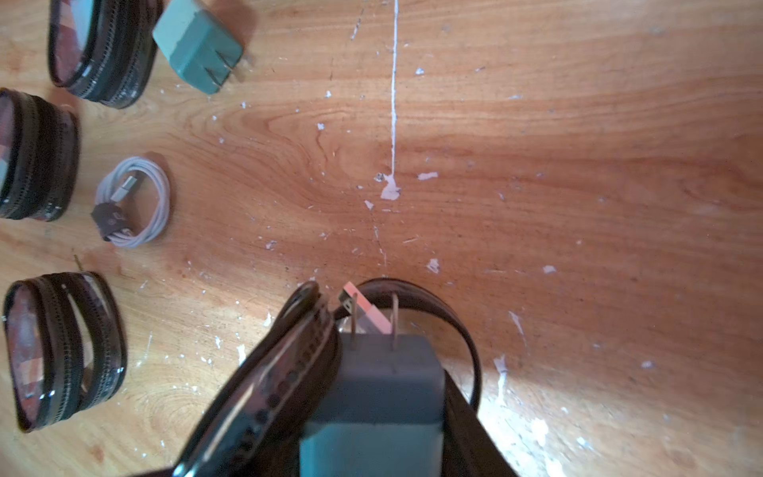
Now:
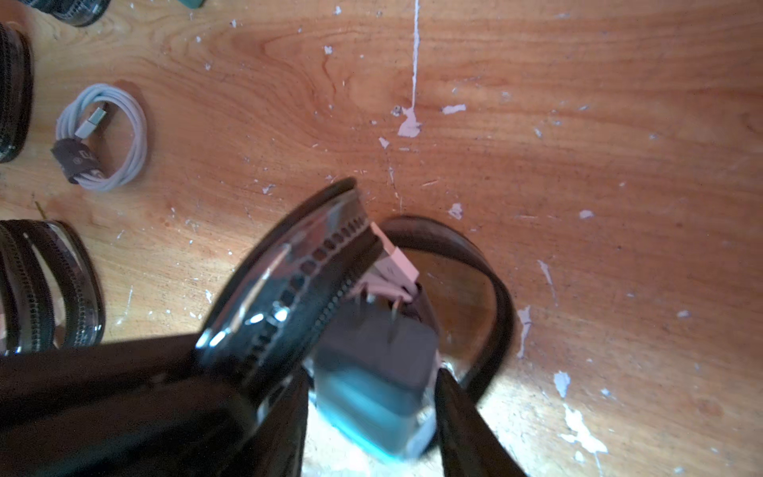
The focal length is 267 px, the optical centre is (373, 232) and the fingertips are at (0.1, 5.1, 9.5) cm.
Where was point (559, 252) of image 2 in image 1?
[527, 304]
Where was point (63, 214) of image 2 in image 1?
[97, 265]
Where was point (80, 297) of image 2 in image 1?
[106, 342]
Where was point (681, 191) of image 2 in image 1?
[633, 248]
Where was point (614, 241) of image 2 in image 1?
[576, 294]
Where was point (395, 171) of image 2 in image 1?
[379, 229]
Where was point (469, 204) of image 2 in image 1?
[444, 259]
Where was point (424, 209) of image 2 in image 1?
[406, 264]
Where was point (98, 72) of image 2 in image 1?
[132, 145]
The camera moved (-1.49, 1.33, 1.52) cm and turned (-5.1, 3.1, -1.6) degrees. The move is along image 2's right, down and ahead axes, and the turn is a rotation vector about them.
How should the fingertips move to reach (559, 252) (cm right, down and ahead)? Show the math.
Match in image 1: (527, 304)
Lens distortion: small
With the camera's turn undone = (527, 304) rotated by (5.1, -3.1, 1.6) degrees = (504, 281)
Shift in x = 504 - 559 = -55 px
Pixels from centre = 504 - 373 = 131 px
Depth = (focal length · move right - pixels from centre · move ahead) / shift = (267 · (-1.49) - 131 · 1.52) / (-55) = (-397.83 - 199.12) / (-55) = -596.95 / (-55) = 10.9 cm
Right of the camera = (x - centre x) · depth / focal length = (559 - 373) · 10.9 / 267 = 7.6 cm
Down from the camera = (y - centre y) · depth / focal length = (252 - 232) · 10.9 / 267 = 0.8 cm
Offset = (right, down, depth) - fingertips = (7.6, 0.8, 10.9) - (0.1, 5.1, 9.5) = (7.5, -4.3, 1.4) cm
Would closing now pinch that exact spot? no
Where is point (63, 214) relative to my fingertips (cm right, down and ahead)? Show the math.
Match in image 1: (97, 265)
Lens distortion: small, but non-square pixels can throw off triangulation
Depth by eye ≈ 20.5 cm
Right of the camera = (x - centre x) · depth / focal length = (63 - 373) · 20.5 / 267 = -23.8 cm
Down from the camera = (y - centre y) · depth / focal length = (214 - 232) · 20.5 / 267 = -1.4 cm
Offset = (right, down, depth) - fingertips = (-23.8, -1.4, 20.5) - (0.1, 5.1, 9.5) = (-23.9, -6.5, 11.0) cm
Would closing now pinch that exact spot? no
